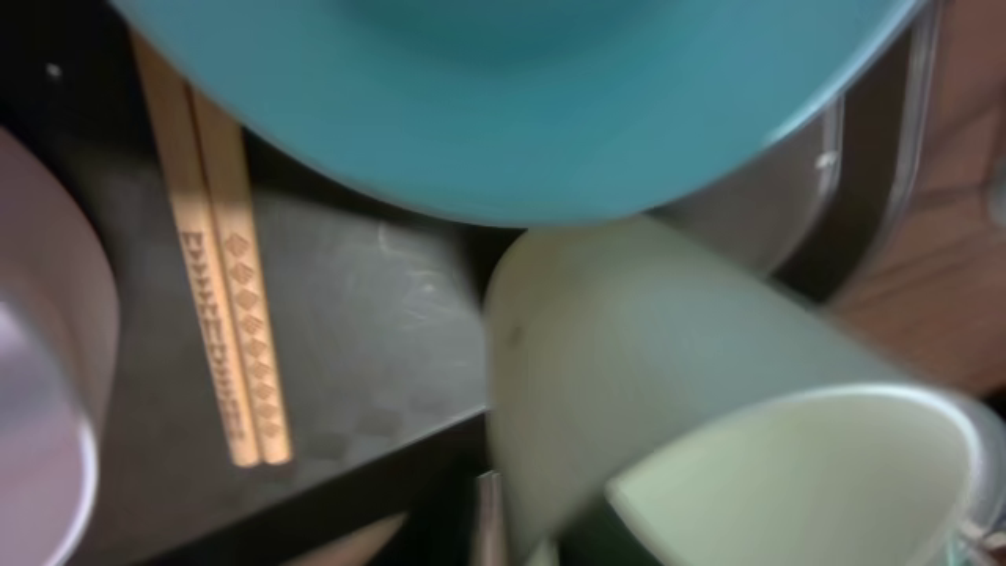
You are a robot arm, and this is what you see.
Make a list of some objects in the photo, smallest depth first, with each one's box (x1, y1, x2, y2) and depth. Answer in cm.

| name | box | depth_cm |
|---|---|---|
| teal bowl | [113, 0, 923, 226] | 9.6 |
| wooden chopstick | [132, 33, 261, 467] | 9.6 |
| wooden chopstick | [190, 86, 292, 464] | 10.2 |

